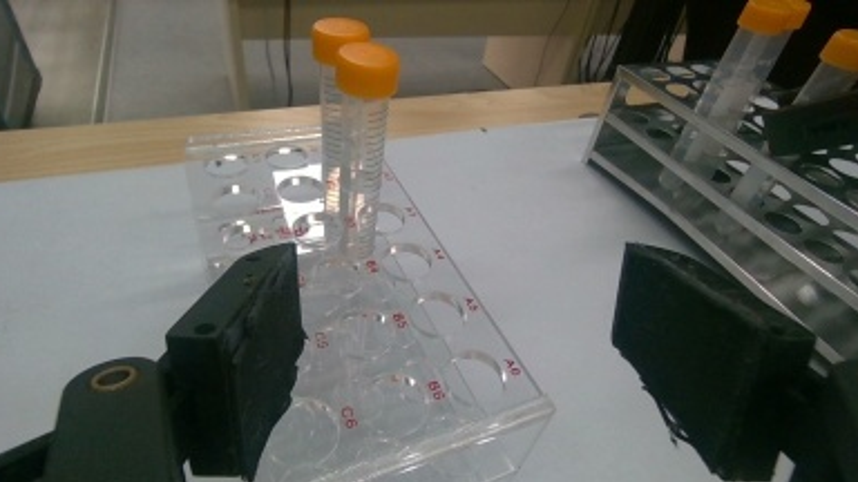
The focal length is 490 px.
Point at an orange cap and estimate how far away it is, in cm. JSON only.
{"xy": [367, 61], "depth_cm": 15.4}
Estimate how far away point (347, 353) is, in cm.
13.5
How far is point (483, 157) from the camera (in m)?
0.354
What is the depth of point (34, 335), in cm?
20.7
